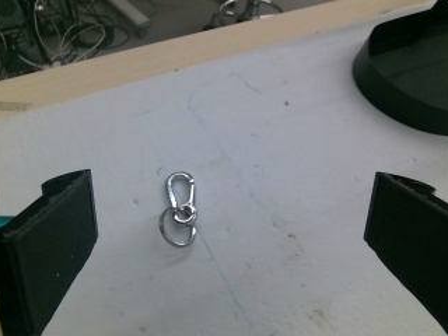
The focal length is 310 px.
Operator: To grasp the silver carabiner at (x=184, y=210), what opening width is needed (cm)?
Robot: roughly 2.0 centimeters
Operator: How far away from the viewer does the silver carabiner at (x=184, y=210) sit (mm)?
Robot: roughly 237 millimeters
